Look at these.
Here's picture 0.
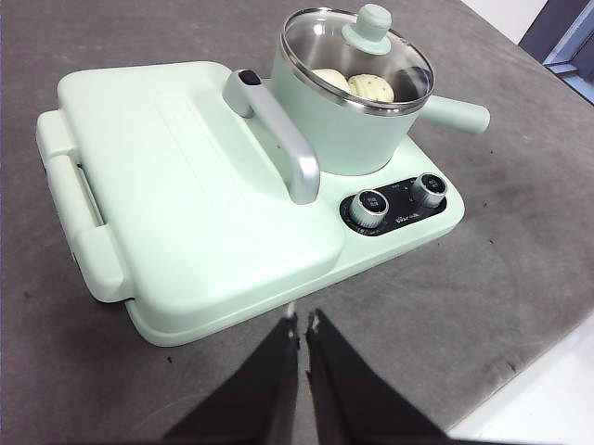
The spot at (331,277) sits three hundred fifty-seven millimetres from the camera.
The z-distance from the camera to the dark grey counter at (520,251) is five hundred nineteen millimetres.
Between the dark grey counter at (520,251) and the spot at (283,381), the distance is five hundred six millimetres.
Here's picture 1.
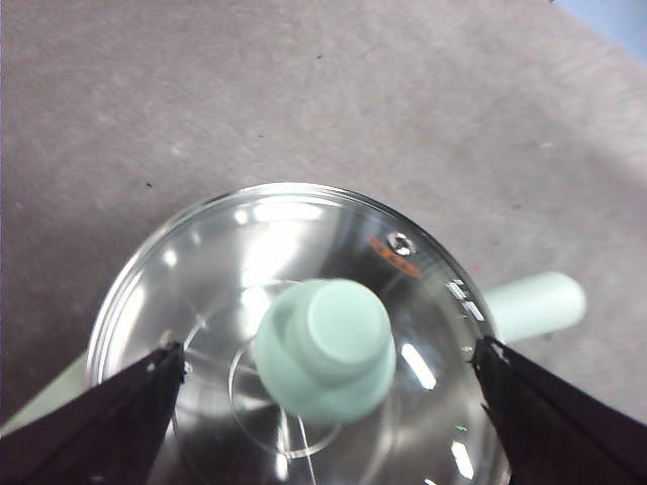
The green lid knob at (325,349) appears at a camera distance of one hundred thirty-five millimetres.
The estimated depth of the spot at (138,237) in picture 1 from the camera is three hundred thirty-two millimetres.
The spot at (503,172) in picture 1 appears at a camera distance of four hundred fifty-eight millimetres.
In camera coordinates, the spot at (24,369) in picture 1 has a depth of two hundred seventy-six millimetres.
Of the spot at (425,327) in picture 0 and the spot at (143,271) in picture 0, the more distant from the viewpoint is the spot at (425,327) in picture 0.
